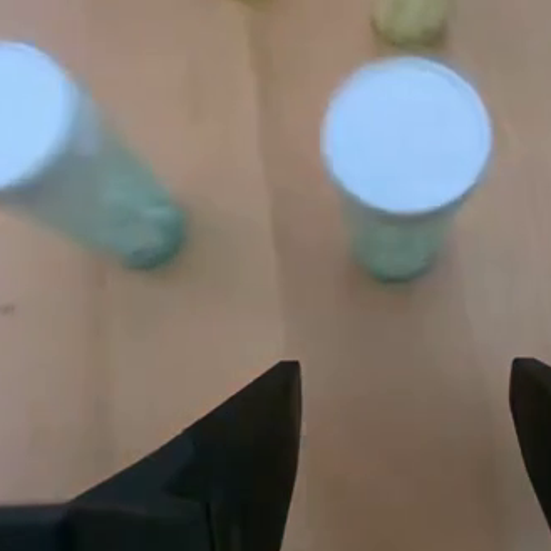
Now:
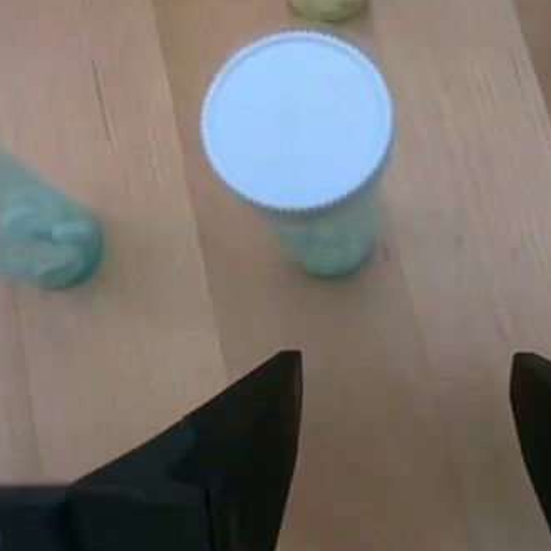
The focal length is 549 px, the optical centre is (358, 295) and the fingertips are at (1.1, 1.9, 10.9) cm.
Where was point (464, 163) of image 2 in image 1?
[526, 186]
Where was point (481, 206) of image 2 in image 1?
[538, 227]
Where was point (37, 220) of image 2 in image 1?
[136, 203]
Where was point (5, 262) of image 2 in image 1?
[105, 238]
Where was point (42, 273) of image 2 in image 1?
[132, 252]
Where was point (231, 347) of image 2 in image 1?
[292, 339]
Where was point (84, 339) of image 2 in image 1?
[157, 318]
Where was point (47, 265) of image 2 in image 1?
[137, 245]
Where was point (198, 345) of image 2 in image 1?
[263, 335]
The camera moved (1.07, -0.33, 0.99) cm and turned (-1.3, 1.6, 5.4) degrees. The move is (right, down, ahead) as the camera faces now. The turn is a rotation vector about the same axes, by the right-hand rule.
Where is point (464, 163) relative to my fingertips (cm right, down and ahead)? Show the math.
In image 1: (526, 186)
Lens distortion: small
With the camera's turn undone = (526, 186) rotated by (1.3, -1.6, -5.4) degrees = (499, 159)
Disparity in x = 499 - 464 = 35 px
Pixels from centre = 499 - 358 = 141 px
Depth = (focal length · move right - pixels from centre · move ahead) / disparity = (549 · 1.07 - 141 · 0.99) / 35 = (587.43 - 139.59) / 35 = 447.84 / 35 = 12.8 cm
Right of the camera = (x - centre x) · depth / focal length = (464 - 358) · 12.8 / 549 = 2.5 cm
Down from the camera = (y - centre y) · depth / focal length = (163 - 295) · 12.8 / 549 = -3.1 cm
Offset = (right, down, depth) - fingertips = (2.5, -3.1, 12.8) - (1.1, 1.9, 10.9) = (1.4, -5.0, 1.9) cm
Between the fingers? no
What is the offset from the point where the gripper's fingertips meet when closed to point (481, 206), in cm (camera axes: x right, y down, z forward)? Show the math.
In image 1: (538, 227)
Lens distortion: small
With the camera's turn undone = (538, 227) rotated by (1.3, -1.6, -5.4) degrees = (514, 199)
Disparity in x = 514 - 481 = 33 px
Pixels from centre = 514 - 358 = 156 px
Depth = (focal length · move right - pixels from centre · move ahead) / disparity = (549 · 1.07 - 156 · 0.99) / 33 = (587.43 - 154.44) / 33 = 432.99 / 33 = 13.1 cm
Right of the camera = (x - centre x) · depth / focal length = (481 - 358) · 13.1 / 549 = 2.9 cm
Down from the camera = (y - centre y) · depth / focal length = (206 - 295) · 13.1 / 549 = -2.1 cm
Offset = (right, down, depth) - fingertips = (2.9, -2.1, 13.1) - (1.1, 1.9, 10.9) = (1.8, -4.0, 2.2) cm
Between the fingers? no
